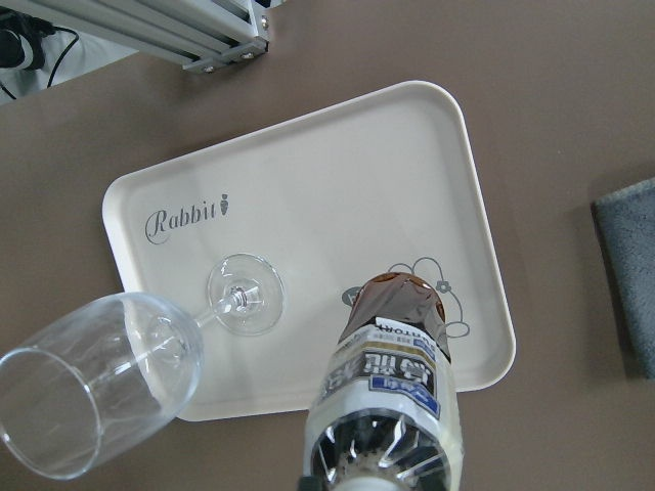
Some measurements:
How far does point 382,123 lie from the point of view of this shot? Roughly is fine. around 34 centimetres
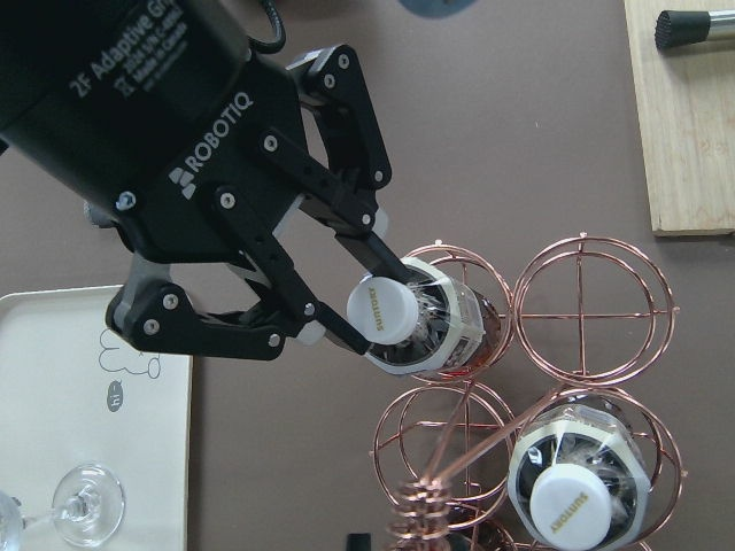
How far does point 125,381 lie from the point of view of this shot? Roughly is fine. around 50 centimetres
